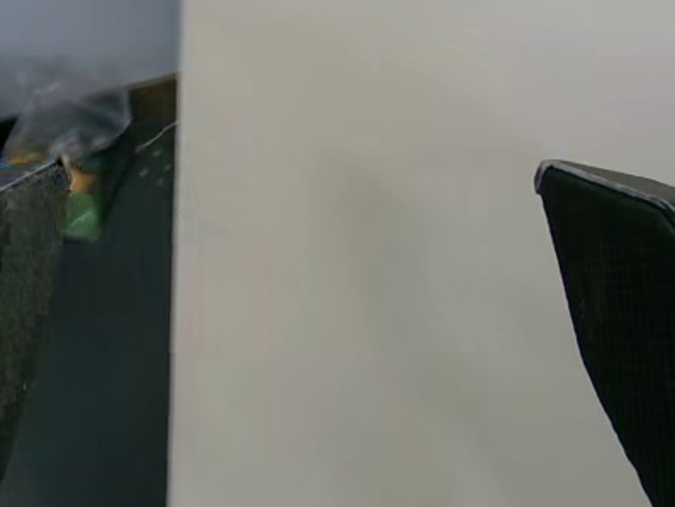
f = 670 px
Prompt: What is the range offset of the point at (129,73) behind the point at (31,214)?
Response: 0.761m.

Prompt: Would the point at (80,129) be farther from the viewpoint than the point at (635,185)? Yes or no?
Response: Yes.

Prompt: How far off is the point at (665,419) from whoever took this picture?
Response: 0.075m.

